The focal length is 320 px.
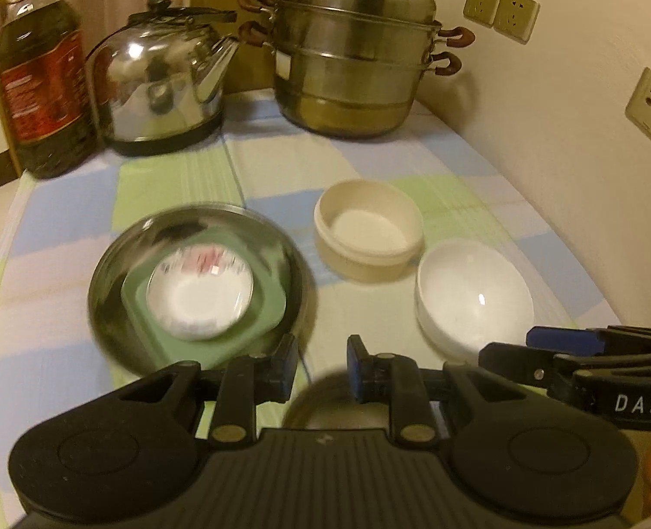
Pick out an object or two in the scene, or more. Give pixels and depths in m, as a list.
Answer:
- steel bowl (320, 400): 0.235 m

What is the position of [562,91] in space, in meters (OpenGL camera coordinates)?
(0.387, 0.282, -0.361)

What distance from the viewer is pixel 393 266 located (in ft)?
1.050

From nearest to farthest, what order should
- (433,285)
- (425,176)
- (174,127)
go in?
1. (433,285)
2. (174,127)
3. (425,176)

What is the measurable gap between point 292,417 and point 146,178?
15.06 inches

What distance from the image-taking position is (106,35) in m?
0.340

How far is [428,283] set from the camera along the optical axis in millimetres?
286

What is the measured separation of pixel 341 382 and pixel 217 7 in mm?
626

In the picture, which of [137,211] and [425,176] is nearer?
[137,211]

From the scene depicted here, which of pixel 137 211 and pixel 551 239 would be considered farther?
pixel 551 239

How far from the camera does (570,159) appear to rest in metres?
0.395

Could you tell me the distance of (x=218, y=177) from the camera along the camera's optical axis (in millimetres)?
420

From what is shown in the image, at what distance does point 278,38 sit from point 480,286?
1.493 ft

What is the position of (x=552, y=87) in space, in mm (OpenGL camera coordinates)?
(379, 295, -376)

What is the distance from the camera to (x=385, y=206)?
1.259 ft

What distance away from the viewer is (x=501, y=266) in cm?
29.7

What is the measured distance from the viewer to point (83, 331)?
0.252m

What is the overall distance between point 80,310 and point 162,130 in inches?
11.60
